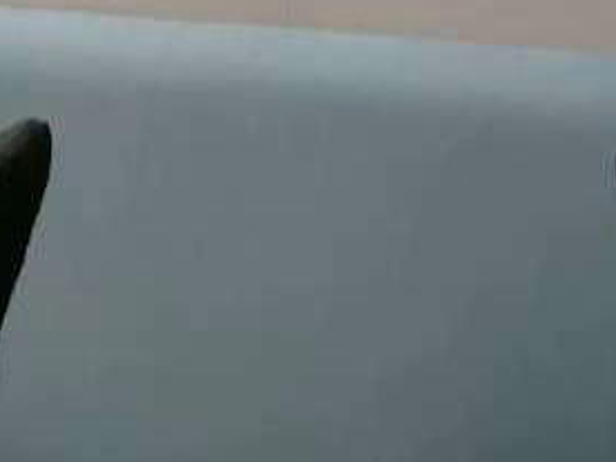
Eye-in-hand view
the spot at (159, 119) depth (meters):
0.74
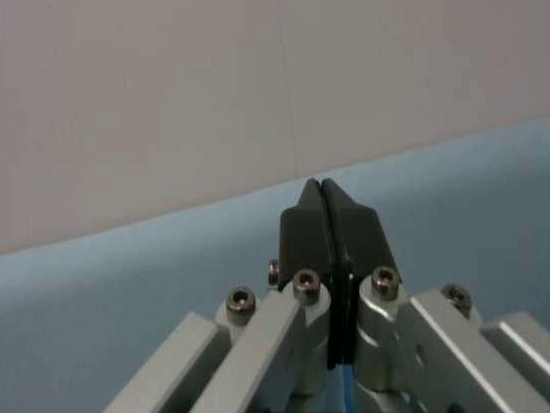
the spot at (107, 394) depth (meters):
0.55
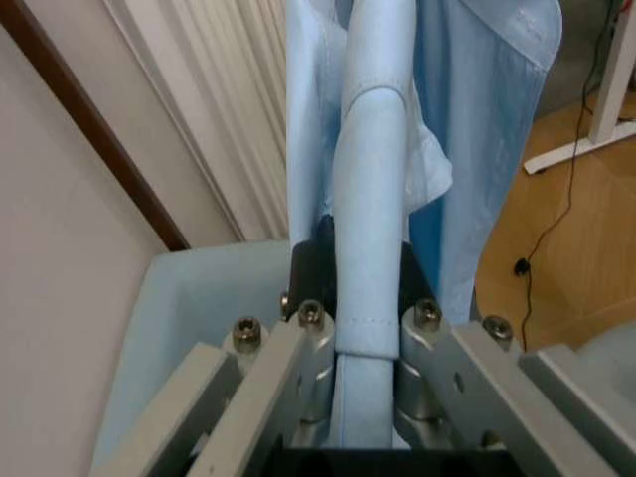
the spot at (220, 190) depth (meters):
1.38
